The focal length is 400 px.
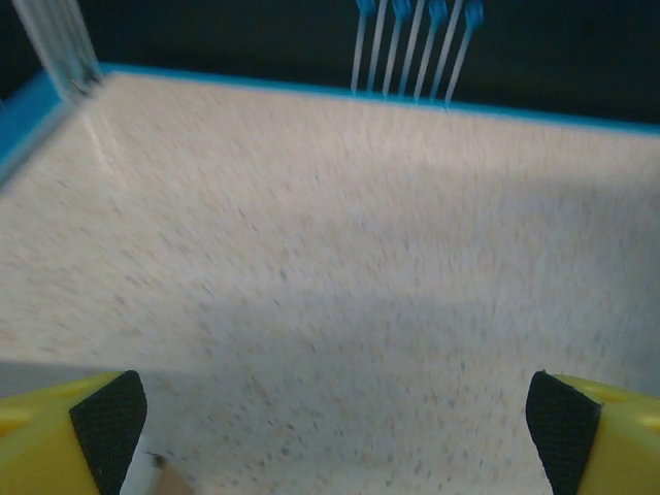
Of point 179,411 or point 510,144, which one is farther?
point 510,144

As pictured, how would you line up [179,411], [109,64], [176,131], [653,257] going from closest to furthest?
[179,411] < [653,257] < [176,131] < [109,64]

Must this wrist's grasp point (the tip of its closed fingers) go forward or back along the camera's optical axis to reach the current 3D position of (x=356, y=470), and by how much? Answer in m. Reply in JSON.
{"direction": "forward", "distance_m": 0.103}

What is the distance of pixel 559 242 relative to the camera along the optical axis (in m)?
0.314

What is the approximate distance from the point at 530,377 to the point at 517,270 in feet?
0.272

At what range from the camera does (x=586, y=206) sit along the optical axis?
1.138ft

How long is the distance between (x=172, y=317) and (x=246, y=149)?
178 mm

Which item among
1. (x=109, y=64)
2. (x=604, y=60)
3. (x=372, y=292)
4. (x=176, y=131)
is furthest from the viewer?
(x=109, y=64)

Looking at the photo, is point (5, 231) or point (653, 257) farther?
point (653, 257)

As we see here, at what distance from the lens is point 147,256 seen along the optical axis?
27.3 centimetres

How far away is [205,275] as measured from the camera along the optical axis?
26.6 cm

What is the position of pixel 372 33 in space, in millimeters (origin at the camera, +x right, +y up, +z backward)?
(45, 225, -421)

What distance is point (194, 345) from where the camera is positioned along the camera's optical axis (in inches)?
9.15

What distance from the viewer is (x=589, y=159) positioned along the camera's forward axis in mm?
397

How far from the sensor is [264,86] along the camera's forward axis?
44.4 cm

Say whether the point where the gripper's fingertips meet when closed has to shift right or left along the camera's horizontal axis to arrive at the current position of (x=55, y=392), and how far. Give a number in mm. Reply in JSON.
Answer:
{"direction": "left", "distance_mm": 55}

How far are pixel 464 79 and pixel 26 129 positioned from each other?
0.459 m

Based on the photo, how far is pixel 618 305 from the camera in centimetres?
27.7

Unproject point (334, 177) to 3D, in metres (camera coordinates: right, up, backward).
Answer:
(0.004, 0.059, -0.344)

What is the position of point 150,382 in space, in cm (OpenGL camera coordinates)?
(-9.8, -7.3, -21.6)

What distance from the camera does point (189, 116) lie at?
1.279 feet

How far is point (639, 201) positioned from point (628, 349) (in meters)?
0.172

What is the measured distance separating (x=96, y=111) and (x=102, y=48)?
0.412ft

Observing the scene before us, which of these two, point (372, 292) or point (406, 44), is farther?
point (406, 44)

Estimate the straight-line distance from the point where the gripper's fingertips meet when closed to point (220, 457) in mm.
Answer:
135

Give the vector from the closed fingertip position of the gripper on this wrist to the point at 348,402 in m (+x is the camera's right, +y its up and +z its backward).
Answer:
(0.009, -0.050, -0.125)

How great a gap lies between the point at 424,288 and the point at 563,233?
5.46 inches
